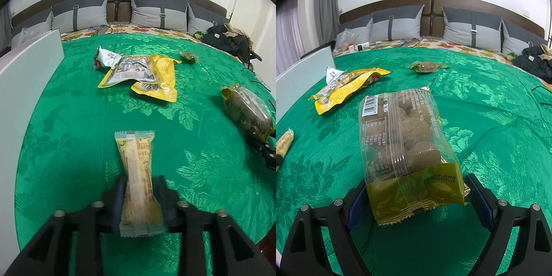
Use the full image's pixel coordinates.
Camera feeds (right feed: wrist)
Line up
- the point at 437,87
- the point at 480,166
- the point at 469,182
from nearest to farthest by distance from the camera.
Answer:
1. the point at 469,182
2. the point at 480,166
3. the point at 437,87

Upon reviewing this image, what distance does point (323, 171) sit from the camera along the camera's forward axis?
0.123 m

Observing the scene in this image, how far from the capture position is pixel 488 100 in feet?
0.635

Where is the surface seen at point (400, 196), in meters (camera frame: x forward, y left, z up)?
(0.076, 0.009, -0.036)

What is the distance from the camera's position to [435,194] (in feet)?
0.252

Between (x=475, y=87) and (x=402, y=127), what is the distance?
0.204 meters

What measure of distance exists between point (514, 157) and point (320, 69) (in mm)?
533

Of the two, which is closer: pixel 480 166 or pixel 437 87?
pixel 480 166

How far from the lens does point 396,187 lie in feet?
0.245

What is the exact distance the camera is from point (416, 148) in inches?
3.09

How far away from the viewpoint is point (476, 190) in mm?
83

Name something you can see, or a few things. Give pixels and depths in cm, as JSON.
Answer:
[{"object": "small green packet", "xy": [425, 67], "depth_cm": 24.7}]

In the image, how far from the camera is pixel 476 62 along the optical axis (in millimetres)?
338

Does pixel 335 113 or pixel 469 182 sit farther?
pixel 335 113

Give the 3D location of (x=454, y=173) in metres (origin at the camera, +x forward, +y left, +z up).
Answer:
(0.073, -0.024, -0.021)

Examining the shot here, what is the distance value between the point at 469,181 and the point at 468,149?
0.158 feet

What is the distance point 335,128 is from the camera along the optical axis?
0.548ft

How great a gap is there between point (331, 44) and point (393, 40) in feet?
3.327
